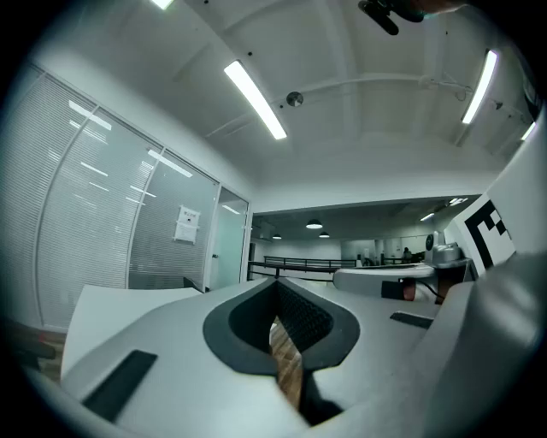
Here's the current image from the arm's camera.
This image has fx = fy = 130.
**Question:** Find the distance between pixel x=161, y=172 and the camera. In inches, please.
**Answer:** about 54 in

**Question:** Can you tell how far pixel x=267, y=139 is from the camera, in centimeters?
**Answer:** about 280 cm

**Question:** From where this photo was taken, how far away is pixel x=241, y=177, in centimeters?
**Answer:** about 295 cm

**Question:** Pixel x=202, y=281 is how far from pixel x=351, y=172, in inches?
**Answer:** about 137 in

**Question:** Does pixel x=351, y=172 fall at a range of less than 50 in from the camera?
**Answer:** no

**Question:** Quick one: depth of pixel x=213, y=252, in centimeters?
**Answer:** about 317 cm

